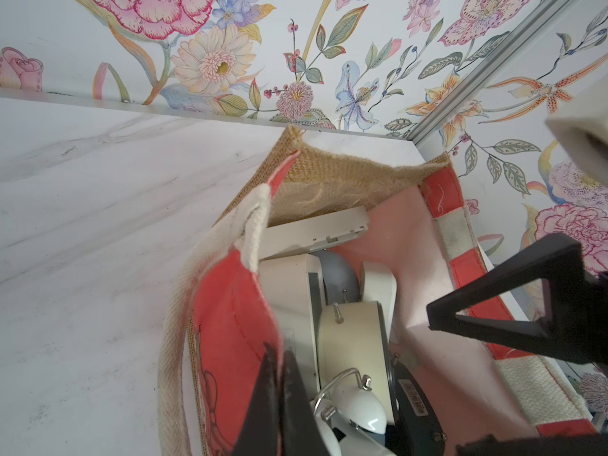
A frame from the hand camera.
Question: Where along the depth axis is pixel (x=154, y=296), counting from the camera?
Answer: 28.1 cm

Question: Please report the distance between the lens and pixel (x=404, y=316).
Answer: 24.3 cm

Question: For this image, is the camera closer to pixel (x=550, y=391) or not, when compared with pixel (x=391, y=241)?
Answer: yep

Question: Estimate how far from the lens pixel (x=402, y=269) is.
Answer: 25.3 cm

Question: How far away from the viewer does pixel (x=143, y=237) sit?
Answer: 30.3 cm

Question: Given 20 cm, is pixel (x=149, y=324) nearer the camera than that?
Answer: nope

